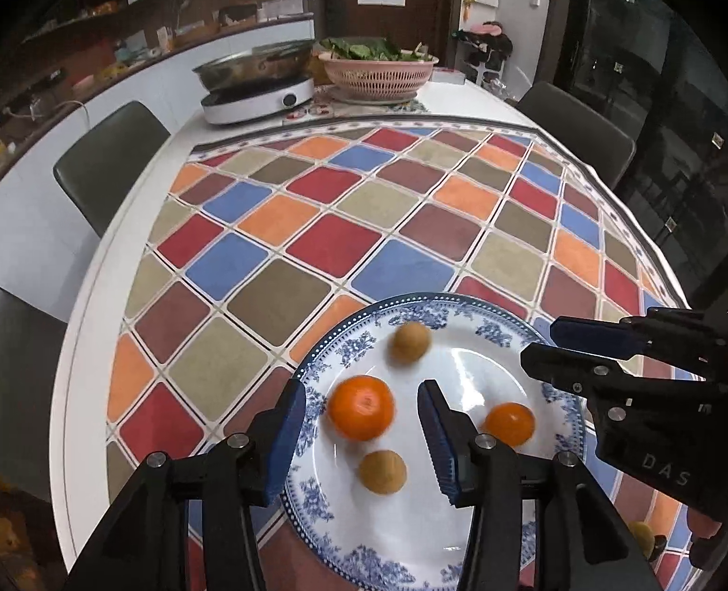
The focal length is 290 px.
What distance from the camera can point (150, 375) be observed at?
190 mm

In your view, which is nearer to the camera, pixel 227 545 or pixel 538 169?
pixel 227 545

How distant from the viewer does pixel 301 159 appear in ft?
1.191

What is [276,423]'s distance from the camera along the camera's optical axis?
0.285 feet

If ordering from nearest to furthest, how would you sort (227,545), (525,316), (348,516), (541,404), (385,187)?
(227,545), (348,516), (541,404), (525,316), (385,187)

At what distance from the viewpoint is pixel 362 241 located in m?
0.269

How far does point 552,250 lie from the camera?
0.270 m

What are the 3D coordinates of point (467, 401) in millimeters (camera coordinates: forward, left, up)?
(179, -71, -72)

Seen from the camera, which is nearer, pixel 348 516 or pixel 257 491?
pixel 257 491

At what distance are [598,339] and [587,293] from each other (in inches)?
6.49

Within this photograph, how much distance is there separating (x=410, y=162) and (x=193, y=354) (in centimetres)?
33.6

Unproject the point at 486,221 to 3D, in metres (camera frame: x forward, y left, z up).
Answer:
(0.289, -0.132, 0.082)

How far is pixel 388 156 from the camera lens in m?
0.364

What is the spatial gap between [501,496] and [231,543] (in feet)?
0.200

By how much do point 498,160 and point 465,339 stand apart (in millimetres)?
324

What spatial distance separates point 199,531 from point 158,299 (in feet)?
0.698

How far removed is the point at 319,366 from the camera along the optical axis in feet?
0.612

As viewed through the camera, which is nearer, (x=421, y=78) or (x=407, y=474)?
(x=407, y=474)

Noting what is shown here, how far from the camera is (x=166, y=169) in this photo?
39.2 centimetres

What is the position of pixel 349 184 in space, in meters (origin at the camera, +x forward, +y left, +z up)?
(0.322, 0.017, 0.130)

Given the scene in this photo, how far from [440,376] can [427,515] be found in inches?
3.75

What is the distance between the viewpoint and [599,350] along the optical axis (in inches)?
4.60

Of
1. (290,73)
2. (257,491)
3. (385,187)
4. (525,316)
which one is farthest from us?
(290,73)
